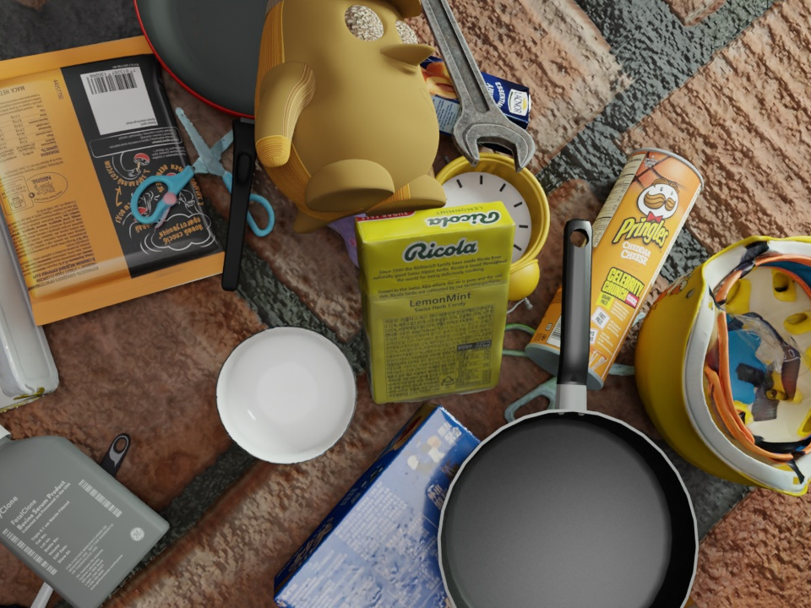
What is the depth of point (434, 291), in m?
0.625
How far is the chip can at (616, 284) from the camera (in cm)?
70.4
